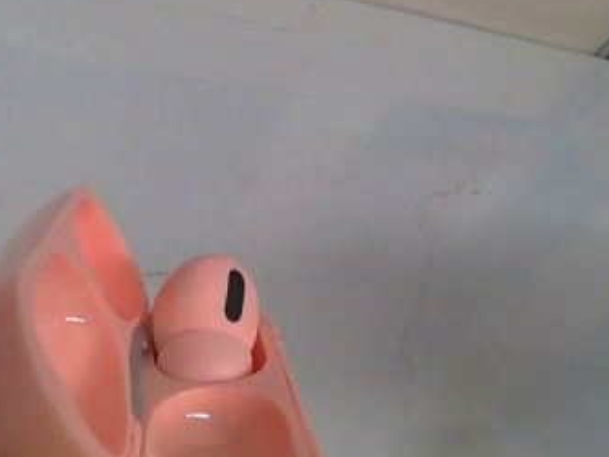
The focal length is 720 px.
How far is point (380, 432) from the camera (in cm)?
32.6
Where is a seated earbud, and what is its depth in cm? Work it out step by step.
Location: (206, 305)
Opposite edges: (151, 318), (257, 318)
Apparent span = 257 - 151 = 106 px
Actual span ≈ 1.4 cm
Distance = focal length * actual span / apparent span = 720 * 1.4 / 106 = 9.5 cm
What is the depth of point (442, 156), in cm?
51.2
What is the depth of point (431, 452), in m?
0.331
